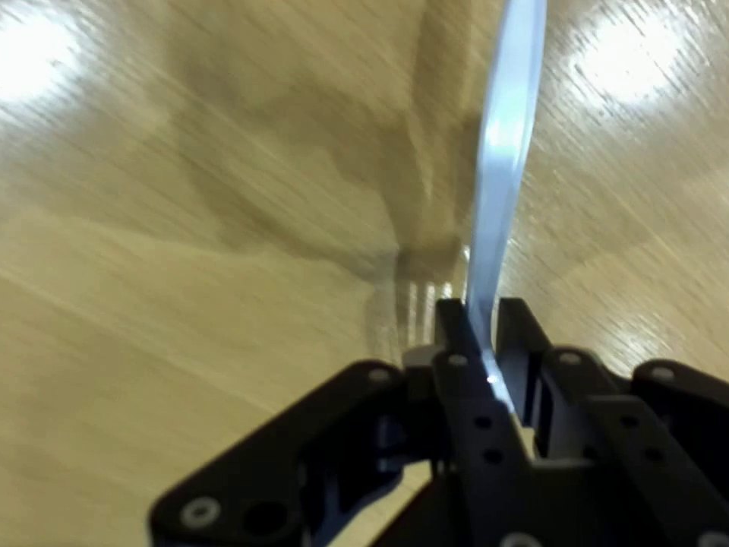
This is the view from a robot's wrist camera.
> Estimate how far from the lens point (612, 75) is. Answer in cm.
16.3cm
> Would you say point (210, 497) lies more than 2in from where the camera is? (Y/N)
Y
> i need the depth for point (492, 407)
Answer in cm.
10.1cm
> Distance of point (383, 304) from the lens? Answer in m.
0.205m
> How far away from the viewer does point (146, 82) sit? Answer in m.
0.159m
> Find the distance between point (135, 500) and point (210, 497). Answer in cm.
19.9cm
